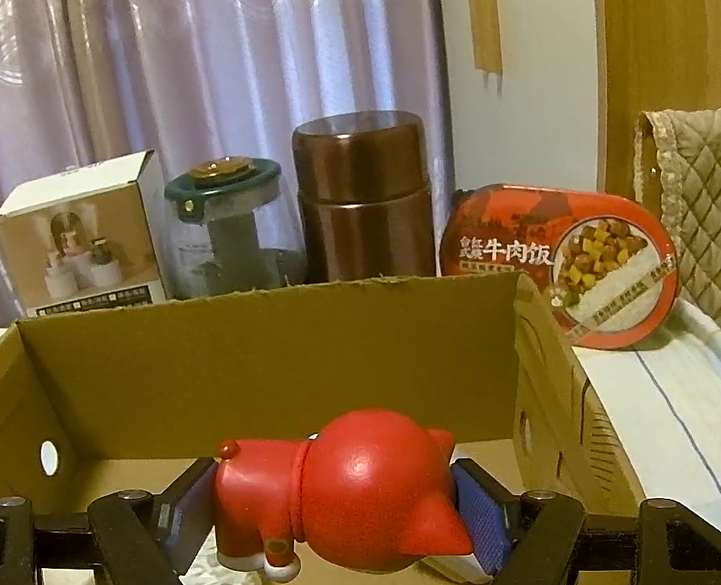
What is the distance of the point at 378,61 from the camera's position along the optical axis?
1.252 m

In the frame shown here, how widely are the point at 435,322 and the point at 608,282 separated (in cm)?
19.5

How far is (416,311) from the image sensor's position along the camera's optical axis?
0.315 m

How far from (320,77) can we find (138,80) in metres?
0.444

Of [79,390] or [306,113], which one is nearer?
[79,390]

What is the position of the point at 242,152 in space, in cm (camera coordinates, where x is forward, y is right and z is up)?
(131.8, -28.9, 35.1)

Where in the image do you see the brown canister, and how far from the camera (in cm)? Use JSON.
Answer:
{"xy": [363, 196], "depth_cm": 42.5}

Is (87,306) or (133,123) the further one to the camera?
(133,123)

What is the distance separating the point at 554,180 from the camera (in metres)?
0.668

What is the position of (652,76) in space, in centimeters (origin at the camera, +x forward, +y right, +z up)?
(47.2, 29.5, 22.3)

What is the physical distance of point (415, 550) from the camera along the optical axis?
4.35 inches

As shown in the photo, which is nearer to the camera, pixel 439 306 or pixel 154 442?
pixel 439 306

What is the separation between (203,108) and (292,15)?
32.5cm

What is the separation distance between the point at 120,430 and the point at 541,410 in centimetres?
28.2

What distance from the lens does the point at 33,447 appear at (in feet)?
1.038

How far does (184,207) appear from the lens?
42.0cm

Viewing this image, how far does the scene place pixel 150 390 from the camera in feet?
1.120

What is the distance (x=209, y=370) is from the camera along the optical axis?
334 millimetres
